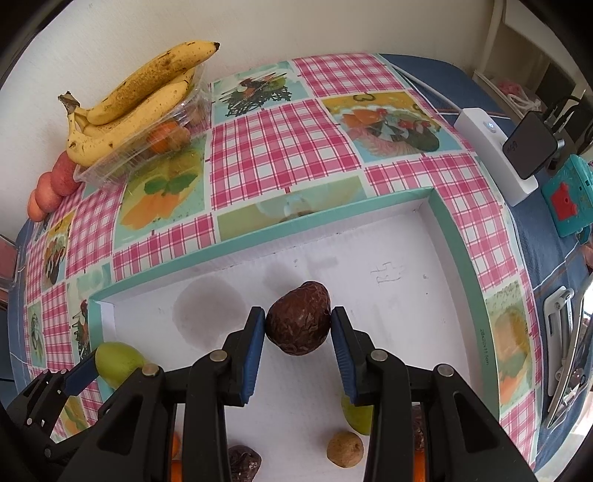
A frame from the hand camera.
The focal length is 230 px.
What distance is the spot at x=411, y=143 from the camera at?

17 cm

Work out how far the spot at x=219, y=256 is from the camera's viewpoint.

15 cm

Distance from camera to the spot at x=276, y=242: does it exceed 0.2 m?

no

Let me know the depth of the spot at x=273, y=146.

19 cm

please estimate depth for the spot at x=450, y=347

12 cm

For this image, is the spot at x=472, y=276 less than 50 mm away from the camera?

no

